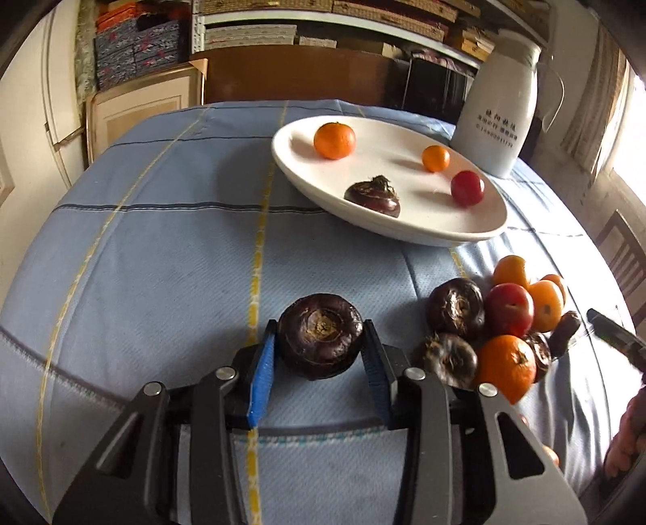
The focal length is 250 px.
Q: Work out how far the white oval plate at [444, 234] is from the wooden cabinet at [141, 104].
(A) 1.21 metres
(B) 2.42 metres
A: A
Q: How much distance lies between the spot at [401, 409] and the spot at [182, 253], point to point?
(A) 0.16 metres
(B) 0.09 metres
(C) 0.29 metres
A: A
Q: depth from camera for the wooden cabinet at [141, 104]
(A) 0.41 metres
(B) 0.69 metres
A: B
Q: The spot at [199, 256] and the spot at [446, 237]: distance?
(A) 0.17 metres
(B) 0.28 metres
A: A
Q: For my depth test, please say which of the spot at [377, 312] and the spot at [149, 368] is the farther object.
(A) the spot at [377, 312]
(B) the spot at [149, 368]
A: A
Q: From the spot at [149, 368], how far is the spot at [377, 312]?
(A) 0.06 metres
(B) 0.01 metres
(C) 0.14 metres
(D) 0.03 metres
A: C
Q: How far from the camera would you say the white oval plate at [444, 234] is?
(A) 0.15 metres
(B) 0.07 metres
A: A
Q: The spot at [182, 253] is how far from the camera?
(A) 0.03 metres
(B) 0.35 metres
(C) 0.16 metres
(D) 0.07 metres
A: C
